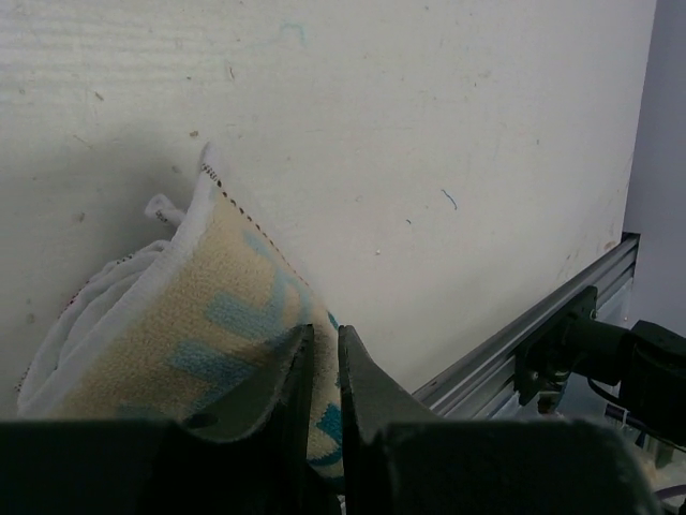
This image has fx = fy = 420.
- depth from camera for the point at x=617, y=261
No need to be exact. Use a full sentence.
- The range from the camera to the point at x=617, y=261 is 0.60 metres.
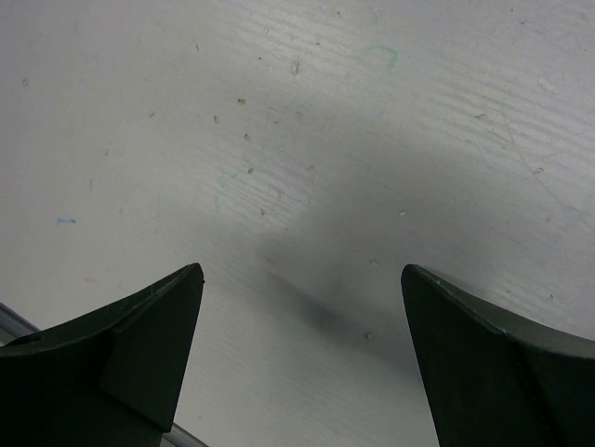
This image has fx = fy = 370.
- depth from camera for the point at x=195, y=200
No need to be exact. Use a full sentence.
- The range from the camera to the point at x=195, y=200 is 0.19 metres.
